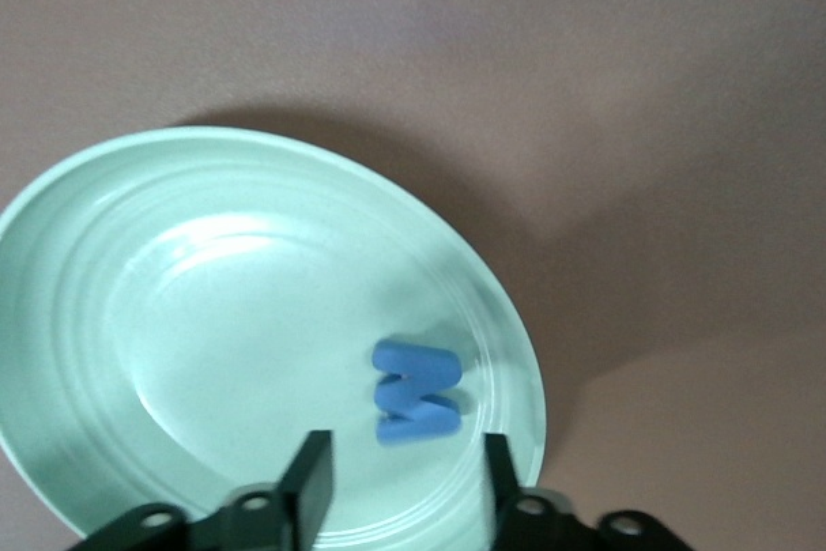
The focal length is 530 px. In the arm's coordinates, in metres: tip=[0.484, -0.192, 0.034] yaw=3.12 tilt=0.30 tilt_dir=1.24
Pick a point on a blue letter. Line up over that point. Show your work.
Blue letter: pixel (418, 392)
Where the gripper would land: (418, 418)
Gap right in the picture ≈ 0.001 m
Gap up in the picture ≈ 0.011 m
Picture right, in the arm's axes = (cos(yaw), sin(yaw)) = (cos(3.12), sin(3.12)) = (-1.000, 0.022)
Picture up, in the arm's axes = (-sin(yaw), cos(yaw)) = (-0.022, -1.000)
Move = gap right * picture right + gap up * picture up = 0.001 * (-1.000, 0.022) + 0.011 * (-0.022, -1.000) = (-0.001, -0.011) m
Target = tip + move = (0.484, -0.192) + (-0.001, -0.011) = (0.483, -0.203) m
Length of the move = sqrt((-0.001)^2 + (-0.011)^2) = 0.011 m
Already lined up (within 0.02 m)? 0.011 < 0.02, so yes
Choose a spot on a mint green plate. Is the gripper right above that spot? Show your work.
Mint green plate: pixel (206, 355)
Where the gripper would land: (418, 418)
Gap right in the picture ≈ -0.080 m
Gap up in the picture ≈ 0.019 m
Picture right, in the arm's axes = (cos(yaw), sin(yaw)) = (cos(3.12), sin(3.12)) = (-1.000, 0.022)
Picture up, in the arm's axes = (-sin(yaw), cos(yaw)) = (-0.022, -1.000)
Move = gap right * picture right + gap up * picture up = -0.080 * (-1.000, 0.022) + 0.019 * (-0.022, -1.000) = (0.080, -0.021) m
Target = tip + move = (0.484, -0.192) + (0.080, -0.021) = (0.564, -0.213) m
Length of the move = sqrt(0.080^2 + (-0.021)^2) = 0.083 m
Lined up (within 0.02 m)? 0.083 >= 0.02, so no
